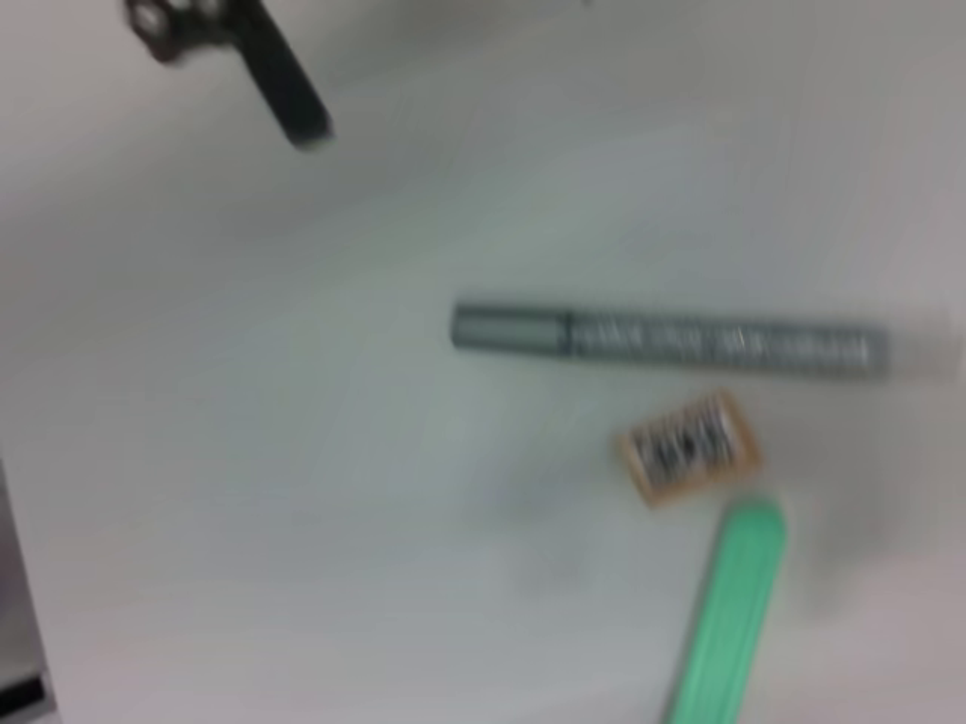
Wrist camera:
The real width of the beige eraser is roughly 2.0 centimetres.
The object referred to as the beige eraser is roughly 3.2 centimetres long.
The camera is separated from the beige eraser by 23.4 centimetres.
